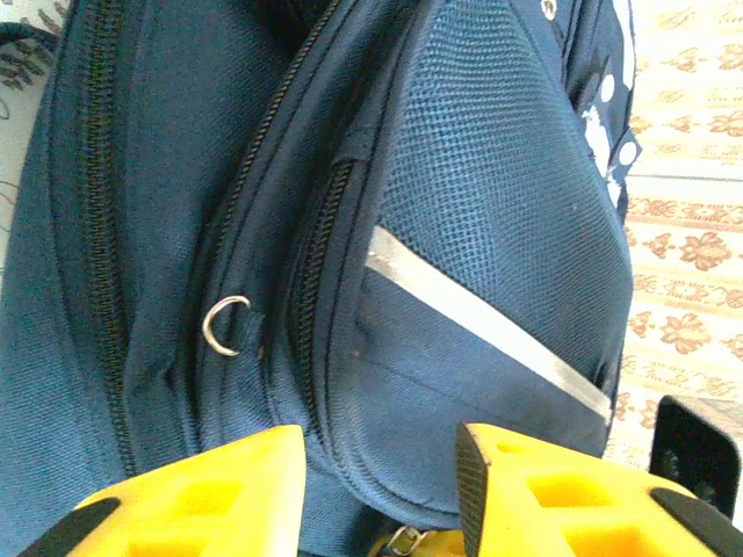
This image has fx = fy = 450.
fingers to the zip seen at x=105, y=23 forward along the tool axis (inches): 2
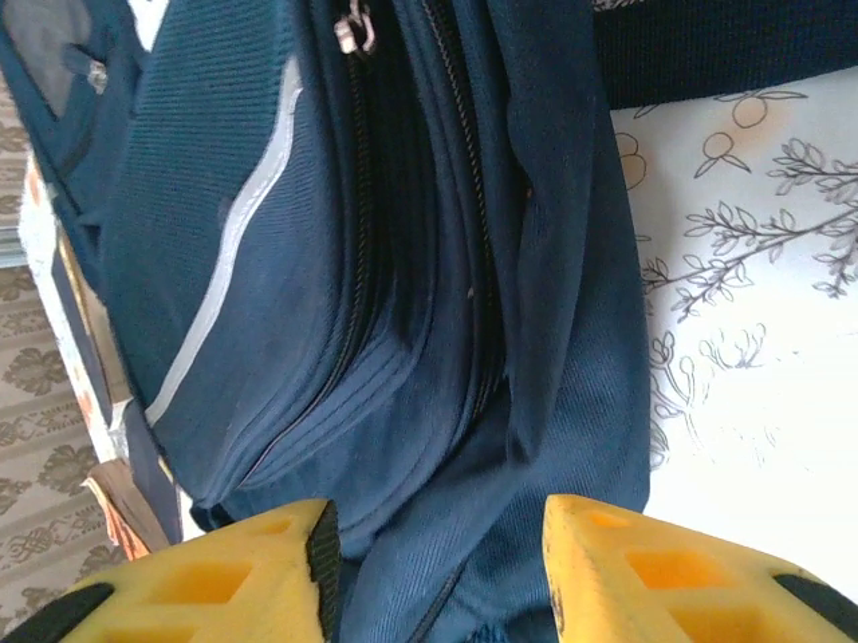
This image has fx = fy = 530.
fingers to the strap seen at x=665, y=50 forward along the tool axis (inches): 3
